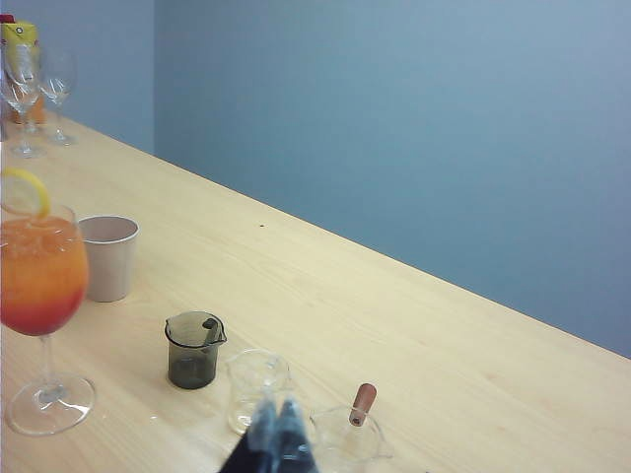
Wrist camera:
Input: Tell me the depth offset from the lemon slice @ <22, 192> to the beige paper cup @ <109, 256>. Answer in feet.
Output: 0.6
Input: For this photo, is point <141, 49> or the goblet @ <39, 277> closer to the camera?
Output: goblet @ <39, 277>
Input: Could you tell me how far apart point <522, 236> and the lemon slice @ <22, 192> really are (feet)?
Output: 5.1
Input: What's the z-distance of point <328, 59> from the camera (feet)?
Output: 5.6
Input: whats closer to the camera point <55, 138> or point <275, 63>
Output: point <55, 138>
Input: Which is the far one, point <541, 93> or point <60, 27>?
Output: point <60, 27>
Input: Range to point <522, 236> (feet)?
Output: 5.3
